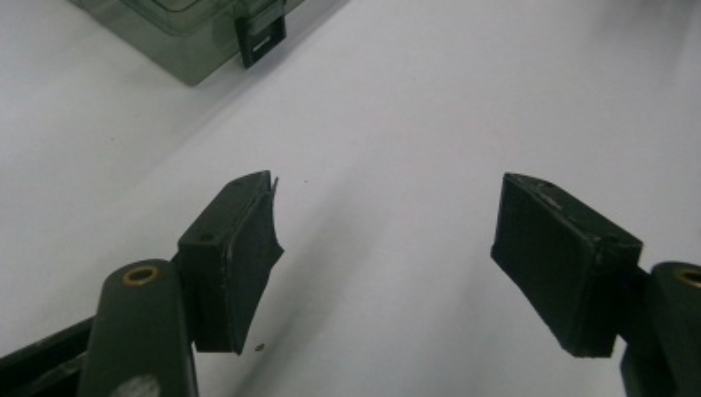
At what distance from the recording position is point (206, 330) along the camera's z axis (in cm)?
7.2

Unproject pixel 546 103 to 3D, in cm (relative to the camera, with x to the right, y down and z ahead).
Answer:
(10.5, -5.1, 20.6)

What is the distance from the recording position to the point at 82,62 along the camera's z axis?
0.536ft

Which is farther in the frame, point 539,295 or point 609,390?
point 609,390

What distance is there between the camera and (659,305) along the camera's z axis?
0.202 feet

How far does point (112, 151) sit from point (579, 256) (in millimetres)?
160

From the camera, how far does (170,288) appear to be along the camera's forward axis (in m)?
0.065

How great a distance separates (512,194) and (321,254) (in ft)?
0.255

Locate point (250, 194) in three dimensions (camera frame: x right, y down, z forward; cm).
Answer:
(-2.3, -0.1, 8.9)

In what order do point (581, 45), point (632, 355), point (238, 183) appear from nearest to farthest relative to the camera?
1. point (632, 355)
2. point (238, 183)
3. point (581, 45)

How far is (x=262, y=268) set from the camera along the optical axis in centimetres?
9.3

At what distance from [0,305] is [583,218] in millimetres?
167

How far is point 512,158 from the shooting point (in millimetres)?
186

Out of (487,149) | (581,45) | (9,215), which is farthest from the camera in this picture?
(581,45)

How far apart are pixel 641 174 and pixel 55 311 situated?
26.2 centimetres

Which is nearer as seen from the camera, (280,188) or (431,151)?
(280,188)

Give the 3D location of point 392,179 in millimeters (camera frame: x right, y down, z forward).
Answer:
(18, -8, 168)

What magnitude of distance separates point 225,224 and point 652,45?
295 millimetres

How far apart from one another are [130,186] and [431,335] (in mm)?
127

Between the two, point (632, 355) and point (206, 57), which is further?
point (206, 57)

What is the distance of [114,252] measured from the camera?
135 mm

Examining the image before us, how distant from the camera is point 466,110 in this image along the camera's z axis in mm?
193

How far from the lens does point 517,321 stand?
6.03 inches
